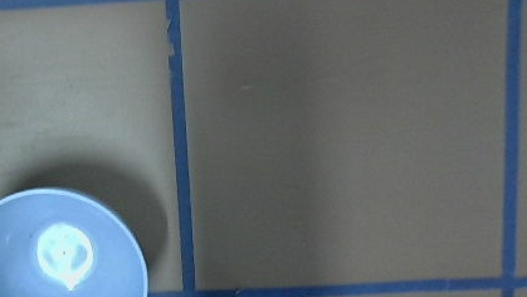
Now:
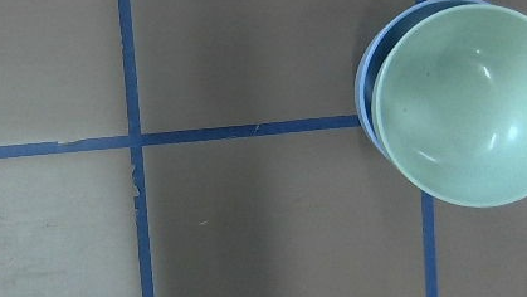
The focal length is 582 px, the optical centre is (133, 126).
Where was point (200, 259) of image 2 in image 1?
[241, 128]
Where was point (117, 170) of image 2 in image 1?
[150, 25]
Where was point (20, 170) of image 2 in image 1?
[41, 22]
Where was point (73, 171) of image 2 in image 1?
[100, 24]
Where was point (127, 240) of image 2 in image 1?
[159, 105]
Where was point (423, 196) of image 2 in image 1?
[505, 62]
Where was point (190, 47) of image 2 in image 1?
out of view
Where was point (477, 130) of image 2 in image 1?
out of view
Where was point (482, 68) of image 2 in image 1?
out of view
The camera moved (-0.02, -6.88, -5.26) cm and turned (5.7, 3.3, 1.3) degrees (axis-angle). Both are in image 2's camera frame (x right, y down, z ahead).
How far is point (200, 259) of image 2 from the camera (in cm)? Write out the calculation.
Match in image 1: (241, 128)
Lens distortion: small
Without the rotation = (241, 128) rotated by (-5.7, -3.3, -1.3) degrees = (208, 184)
Parallax in y = 184 - 259 = -75 px
Pixels from centre = 184 - 126 = 58 px
Depth = (focal length * move down - pixels from centre * move ahead) / parallax = (582 * (-6.88) - 58 * (-5.26)) / (-75) = (-4004.16 - (-305.08)) / (-75) = -3699.08 / (-75) = 49.3 cm
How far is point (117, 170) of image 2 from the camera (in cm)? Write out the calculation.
Match in image 1: (150, 25)
Lens distortion: small
Without the rotation = (150, 25) rotated by (-5.7, -3.3, -1.3) degrees = (115, 84)
Parallax in y = 84 - 170 = -86 px
Pixels from centre = 84 - 126 = -42 px
Depth = (focal length * move down - pixels from centre * move ahead) / parallax = (582 * (-6.88) - (-42) * (-5.26)) / (-86) = (-4004.16 - 220.92) / (-86) = -4225.08 / (-86) = 49.1 cm
